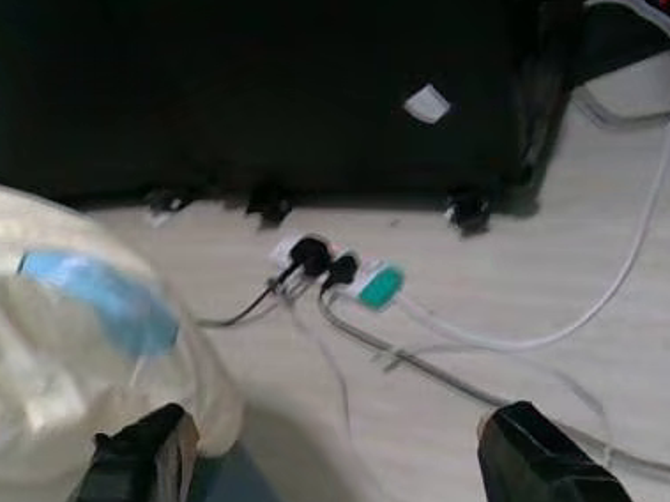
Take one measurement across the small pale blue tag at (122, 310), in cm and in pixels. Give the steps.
True size: about 8.1 cm
Endpoints: (47, 251), (171, 348)
Size in the image = sqrt((171 - 47)^2 + (348 - 251)^2) = 157 px
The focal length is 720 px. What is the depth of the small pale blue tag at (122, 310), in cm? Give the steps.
Depth = focal length * true size / size in the image = 720 * 8.1 / 157 = 37.1 cm
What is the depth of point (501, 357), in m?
0.74
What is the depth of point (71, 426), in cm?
29.1
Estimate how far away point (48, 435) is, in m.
0.28
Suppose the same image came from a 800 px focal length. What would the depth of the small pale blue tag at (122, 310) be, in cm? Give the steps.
Depth = focal length * true size / size in the image = 800 * 8.1 / 157 = 41.3 cm
